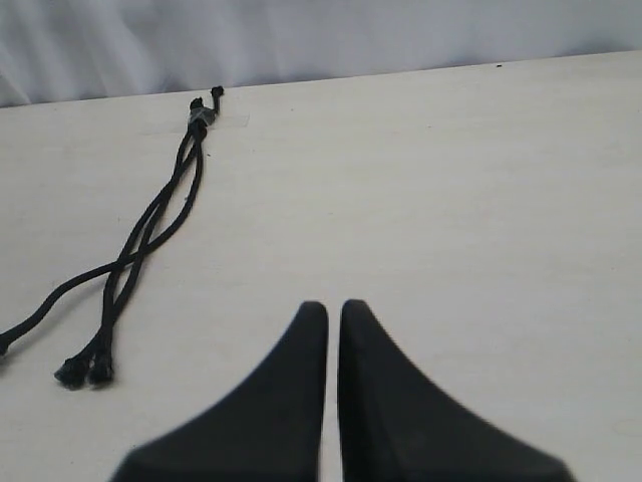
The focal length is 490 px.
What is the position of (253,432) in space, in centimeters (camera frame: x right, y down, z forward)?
(-0.8, 2.6, 6.2)

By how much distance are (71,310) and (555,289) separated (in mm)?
358

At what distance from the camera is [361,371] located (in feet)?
0.273

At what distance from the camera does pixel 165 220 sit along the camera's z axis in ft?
1.534

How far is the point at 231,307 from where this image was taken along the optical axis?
0.368 m

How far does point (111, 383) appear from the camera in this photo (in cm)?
32.8

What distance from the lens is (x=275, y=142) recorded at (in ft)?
1.859

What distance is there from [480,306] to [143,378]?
23.1 cm

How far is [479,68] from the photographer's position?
2.157ft

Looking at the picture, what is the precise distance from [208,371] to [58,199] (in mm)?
304

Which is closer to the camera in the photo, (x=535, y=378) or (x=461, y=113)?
(x=535, y=378)

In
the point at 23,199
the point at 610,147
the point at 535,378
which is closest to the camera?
the point at 535,378

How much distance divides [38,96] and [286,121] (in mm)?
409

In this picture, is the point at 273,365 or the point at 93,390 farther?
the point at 93,390

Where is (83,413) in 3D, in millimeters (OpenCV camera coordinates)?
(-148, 120, 312)

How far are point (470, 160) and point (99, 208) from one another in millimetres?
371

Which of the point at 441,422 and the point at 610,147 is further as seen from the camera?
the point at 610,147

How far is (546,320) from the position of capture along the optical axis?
32.4 cm

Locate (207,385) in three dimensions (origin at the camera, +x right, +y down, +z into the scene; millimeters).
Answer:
(-72, 105, 317)

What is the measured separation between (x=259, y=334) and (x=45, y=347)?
15.6cm

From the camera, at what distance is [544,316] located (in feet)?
1.074

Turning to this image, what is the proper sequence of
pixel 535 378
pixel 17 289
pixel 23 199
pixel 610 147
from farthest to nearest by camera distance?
1. pixel 23 199
2. pixel 610 147
3. pixel 17 289
4. pixel 535 378

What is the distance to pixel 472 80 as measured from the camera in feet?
2.072
